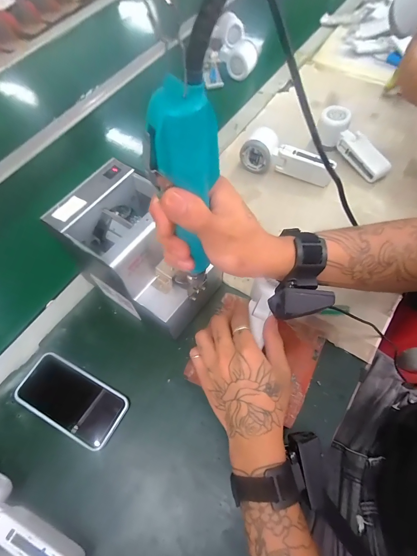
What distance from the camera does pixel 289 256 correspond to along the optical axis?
283 millimetres

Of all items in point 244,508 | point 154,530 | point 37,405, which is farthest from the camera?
point 37,405

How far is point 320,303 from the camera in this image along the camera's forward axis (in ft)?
0.988

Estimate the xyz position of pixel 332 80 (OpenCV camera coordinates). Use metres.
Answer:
(0.276, -0.424, 0.714)

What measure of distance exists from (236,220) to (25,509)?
15.26 inches

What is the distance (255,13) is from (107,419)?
4.339ft

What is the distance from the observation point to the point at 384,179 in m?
0.542

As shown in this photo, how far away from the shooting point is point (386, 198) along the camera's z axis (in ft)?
1.732

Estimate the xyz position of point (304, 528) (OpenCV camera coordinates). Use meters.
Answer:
(0.089, 0.235, 0.225)

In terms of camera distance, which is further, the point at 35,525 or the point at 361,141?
the point at 361,141

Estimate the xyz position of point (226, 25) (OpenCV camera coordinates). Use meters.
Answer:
(0.040, -0.578, 0.769)

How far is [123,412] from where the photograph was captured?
33.5 cm

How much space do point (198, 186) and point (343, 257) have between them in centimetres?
17.5

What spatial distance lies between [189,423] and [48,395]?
0.191 metres

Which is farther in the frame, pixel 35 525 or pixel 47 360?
pixel 47 360

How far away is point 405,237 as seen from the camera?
1.017ft

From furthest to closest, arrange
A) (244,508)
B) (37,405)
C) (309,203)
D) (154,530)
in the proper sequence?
(309,203), (37,405), (154,530), (244,508)

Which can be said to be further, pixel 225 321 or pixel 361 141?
pixel 361 141

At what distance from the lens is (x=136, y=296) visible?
34.3 cm

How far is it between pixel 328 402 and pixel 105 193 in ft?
1.251

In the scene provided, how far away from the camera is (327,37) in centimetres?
80.5

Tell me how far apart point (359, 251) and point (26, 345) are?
45.5cm

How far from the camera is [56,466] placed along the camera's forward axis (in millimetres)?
298
